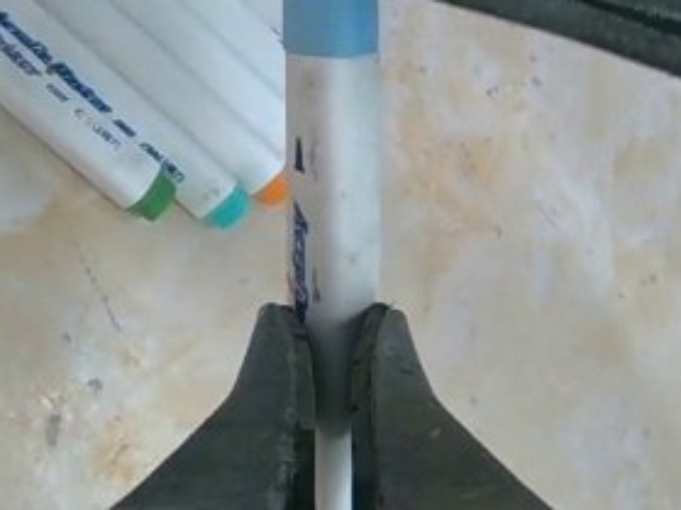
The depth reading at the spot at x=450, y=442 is 0.10 meters.
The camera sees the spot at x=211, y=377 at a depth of 0.25 meters.
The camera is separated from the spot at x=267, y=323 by 0.14 meters.
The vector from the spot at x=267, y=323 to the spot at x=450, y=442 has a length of 0.04 meters.
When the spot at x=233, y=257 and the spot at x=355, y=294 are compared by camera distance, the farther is the spot at x=233, y=257.
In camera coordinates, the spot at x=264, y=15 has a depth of 0.26 meters.
